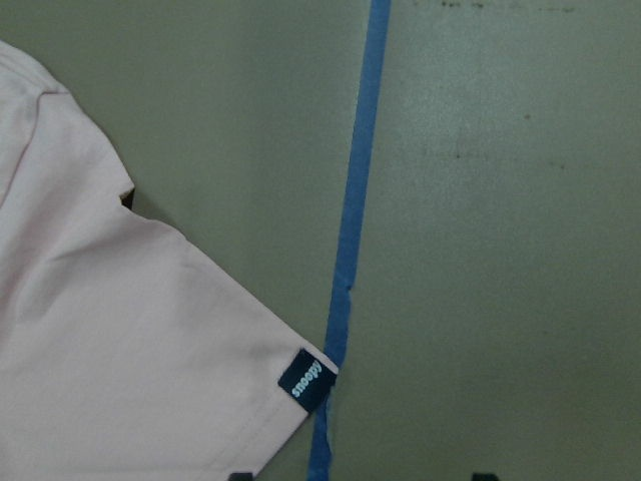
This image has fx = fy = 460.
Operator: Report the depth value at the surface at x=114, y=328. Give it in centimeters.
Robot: 21.9
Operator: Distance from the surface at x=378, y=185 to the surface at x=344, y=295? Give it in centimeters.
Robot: 5.4
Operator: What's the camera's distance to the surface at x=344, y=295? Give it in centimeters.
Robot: 21.2
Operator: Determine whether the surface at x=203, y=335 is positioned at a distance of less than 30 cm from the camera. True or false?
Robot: True
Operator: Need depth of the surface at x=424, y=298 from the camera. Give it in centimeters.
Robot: 20.8
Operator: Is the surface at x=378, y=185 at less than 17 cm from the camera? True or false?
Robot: False
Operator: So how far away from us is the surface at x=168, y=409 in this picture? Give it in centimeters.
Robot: 21.0
